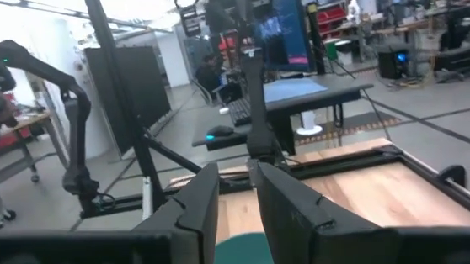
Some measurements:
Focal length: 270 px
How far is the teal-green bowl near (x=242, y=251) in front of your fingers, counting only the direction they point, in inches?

8.0 inches

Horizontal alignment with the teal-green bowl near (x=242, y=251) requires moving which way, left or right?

right

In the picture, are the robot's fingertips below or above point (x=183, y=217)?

above

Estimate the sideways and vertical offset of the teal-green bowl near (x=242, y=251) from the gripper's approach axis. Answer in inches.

right 1.3 inches and down 9.7 inches

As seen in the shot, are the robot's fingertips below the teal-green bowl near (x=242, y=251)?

no

